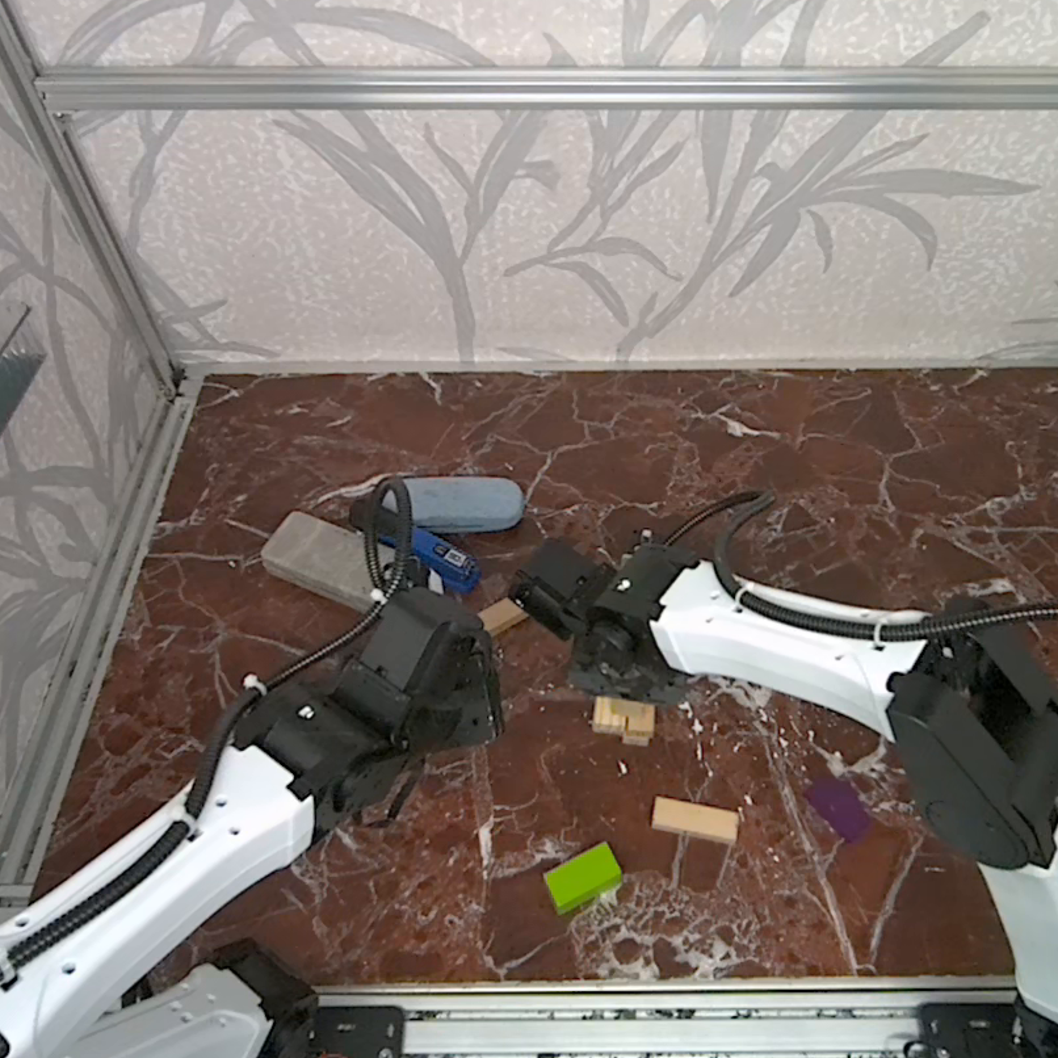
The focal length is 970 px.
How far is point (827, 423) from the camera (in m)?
1.191
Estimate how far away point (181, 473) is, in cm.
113.8
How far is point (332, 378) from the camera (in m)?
1.240
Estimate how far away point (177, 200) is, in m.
1.088
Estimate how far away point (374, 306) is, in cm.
121.2
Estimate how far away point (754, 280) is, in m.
1.191
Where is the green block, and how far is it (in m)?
(590, 876), 0.826 m
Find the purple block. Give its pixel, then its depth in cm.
(849, 814), 87.9 cm
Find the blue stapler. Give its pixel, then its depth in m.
(381, 523), 1.039 m
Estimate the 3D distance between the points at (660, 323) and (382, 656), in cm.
72.5
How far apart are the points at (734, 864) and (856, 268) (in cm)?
69.9
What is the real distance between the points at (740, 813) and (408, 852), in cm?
30.0
